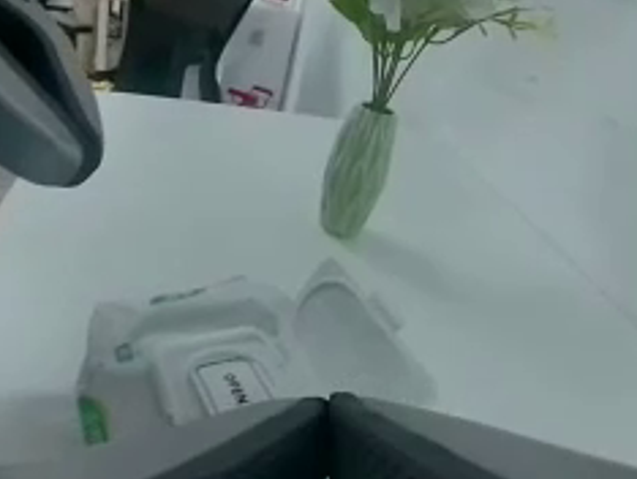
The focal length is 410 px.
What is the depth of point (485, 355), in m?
0.310
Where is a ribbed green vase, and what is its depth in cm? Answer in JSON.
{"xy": [357, 167], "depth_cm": 36.6}
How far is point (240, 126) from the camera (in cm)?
61.0
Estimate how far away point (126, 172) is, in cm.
42.2
